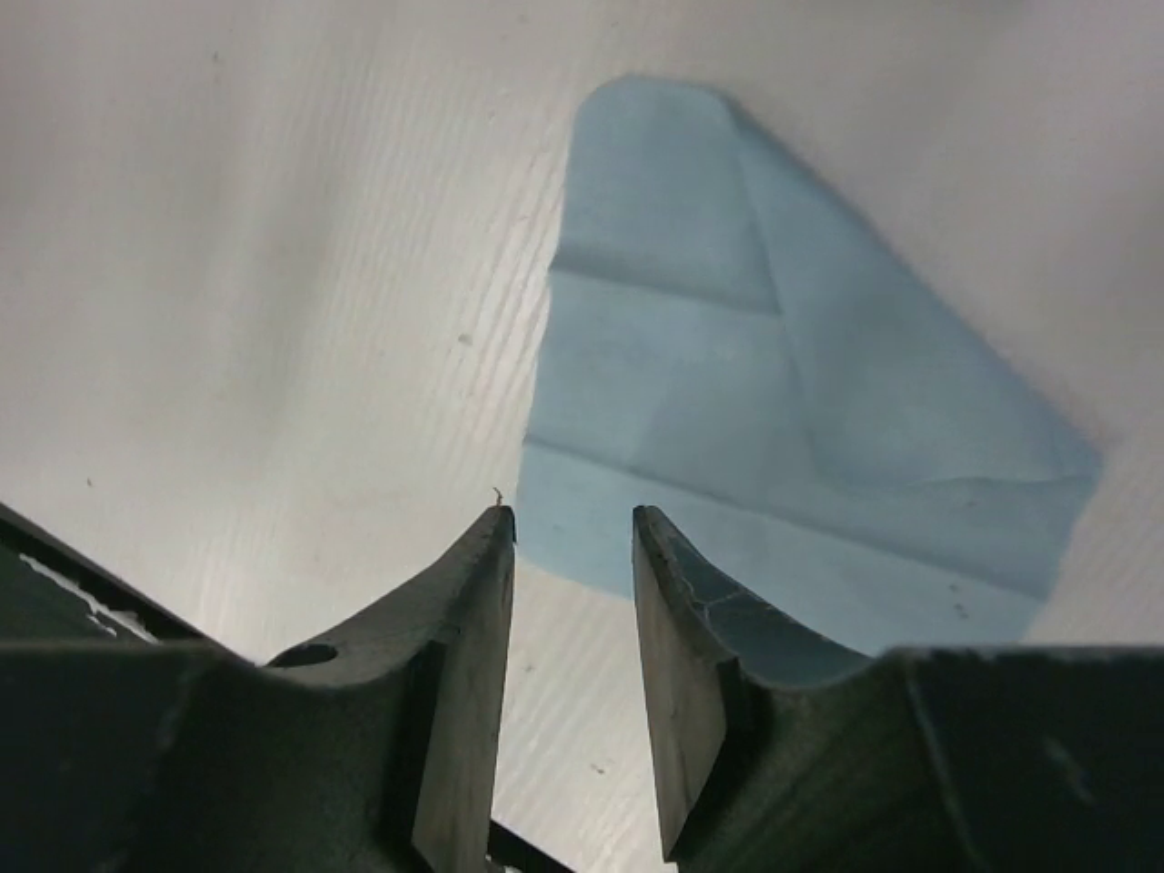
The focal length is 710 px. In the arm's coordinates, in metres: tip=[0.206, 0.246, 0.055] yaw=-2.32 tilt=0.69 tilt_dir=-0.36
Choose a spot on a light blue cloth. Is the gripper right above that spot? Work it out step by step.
Light blue cloth: pixel (753, 373)
Going straight down, the gripper lands at: (626, 459)
Gap right in the image ≈ 0.032 m
Gap up in the image ≈ 0.026 m
Image right, in the arm's axes = (cos(yaw), sin(yaw)) = (cos(-2.32), sin(-2.32)) = (-0.681, -0.732)
Image up, in the arm's axes = (-sin(yaw), cos(yaw)) = (0.732, -0.681)
Move = gap right × image right + gap up × image up = 0.032 × (-0.681, -0.732) + 0.026 × (0.732, -0.681) = (-0.003, -0.041) m
Goal = tip + move = (0.206, 0.246) + (-0.003, -0.041) = (0.203, 0.205) m
Length of the move = √((-0.003)² + (-0.041)²) = 0.041 m
Lined up (within 0.02 m)? 0.041 ≥ 0.02, so no
